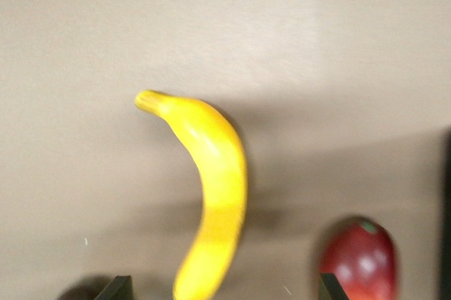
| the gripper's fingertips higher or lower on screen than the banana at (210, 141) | lower |
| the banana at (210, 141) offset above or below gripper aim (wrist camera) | up by 7.2 centimetres |
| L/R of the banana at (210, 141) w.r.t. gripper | left |
